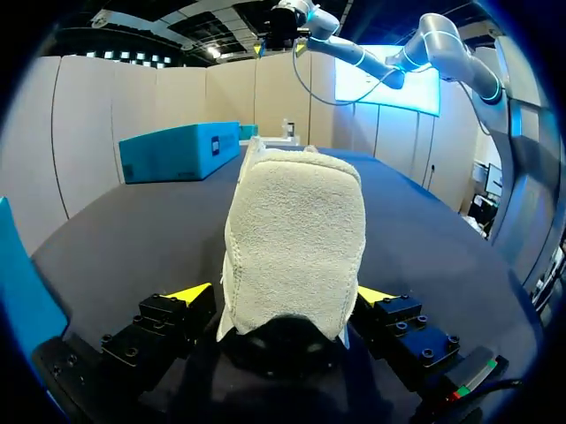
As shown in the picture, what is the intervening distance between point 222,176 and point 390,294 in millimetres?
438

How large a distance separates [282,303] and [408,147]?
2211mm

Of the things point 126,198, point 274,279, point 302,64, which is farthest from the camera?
point 302,64

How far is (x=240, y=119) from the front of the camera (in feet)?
7.256

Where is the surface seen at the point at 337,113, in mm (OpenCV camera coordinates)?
(647, -1190, 1862)

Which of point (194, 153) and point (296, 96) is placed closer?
point (194, 153)

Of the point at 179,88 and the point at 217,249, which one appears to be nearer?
the point at 217,249

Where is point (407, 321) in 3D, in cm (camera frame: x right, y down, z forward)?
(5.3, 4.4, 5.6)

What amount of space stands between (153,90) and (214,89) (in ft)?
2.908

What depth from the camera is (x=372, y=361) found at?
91 millimetres

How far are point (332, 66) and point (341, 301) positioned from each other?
241.8cm

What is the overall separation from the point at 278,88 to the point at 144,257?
2367 millimetres

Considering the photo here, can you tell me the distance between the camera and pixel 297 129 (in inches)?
82.19

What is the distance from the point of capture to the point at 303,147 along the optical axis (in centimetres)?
96.6

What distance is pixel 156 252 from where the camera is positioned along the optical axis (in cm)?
18.8

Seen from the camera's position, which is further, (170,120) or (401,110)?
(170,120)

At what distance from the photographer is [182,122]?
2099 millimetres

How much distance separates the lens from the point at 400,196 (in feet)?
1.238

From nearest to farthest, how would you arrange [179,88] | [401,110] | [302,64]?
[401,110]
[302,64]
[179,88]

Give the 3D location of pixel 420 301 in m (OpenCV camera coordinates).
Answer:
(0.136, 0.083, 0.131)

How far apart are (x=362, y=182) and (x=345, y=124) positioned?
5.980ft

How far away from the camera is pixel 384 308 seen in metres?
0.063

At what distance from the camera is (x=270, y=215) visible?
0.058m
